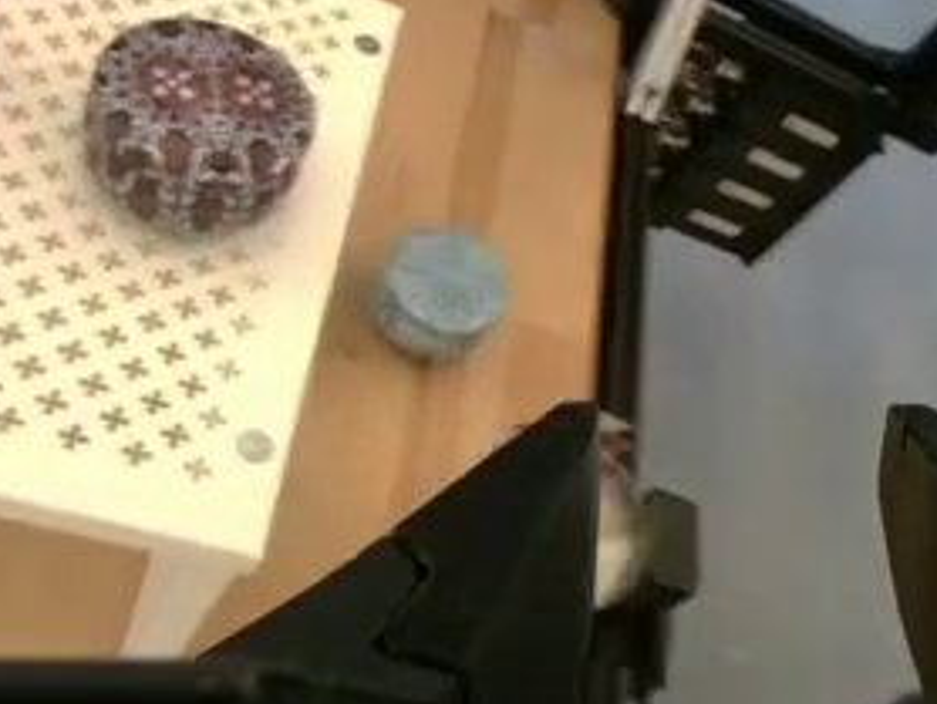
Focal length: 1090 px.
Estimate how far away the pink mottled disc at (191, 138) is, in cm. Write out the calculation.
Actual size ≈ 6.5 cm
Endpoints: (161, 229), (228, 27)
Apparent size = √((228 - 161)² + (229 - 27)²) = 213 px
Distance from the camera = focal length × actual size / apparent size = 1090 × 6.5 / 213 = 33.3 cm
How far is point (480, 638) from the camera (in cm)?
6.1
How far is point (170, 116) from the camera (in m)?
0.302
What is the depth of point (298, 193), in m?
0.362
